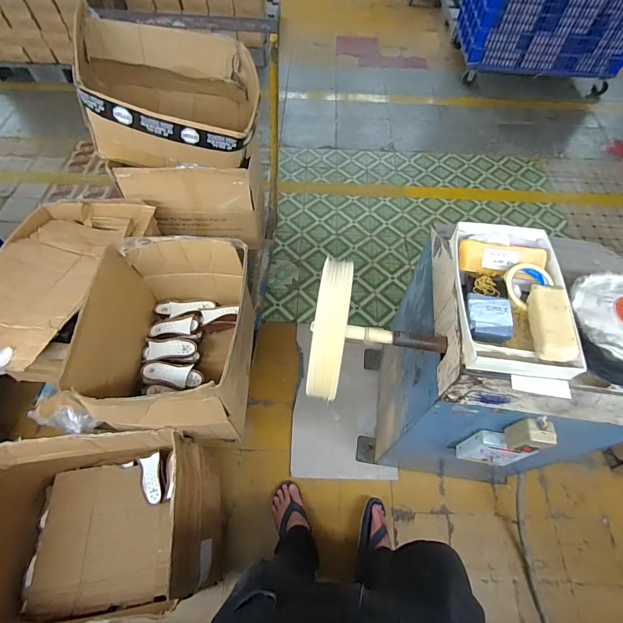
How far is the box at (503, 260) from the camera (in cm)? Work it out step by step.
Edges: (458, 255), (545, 266)
Physical size: about 17.8 cm
Size in the image = sqrt((545 - 458)^2 + (266 - 255)^2) = 88 px
Focal length: about 360 px
Distance from the camera = focal length * physical size / size in the image = 360 * 17.8 / 88 = 72.8 cm
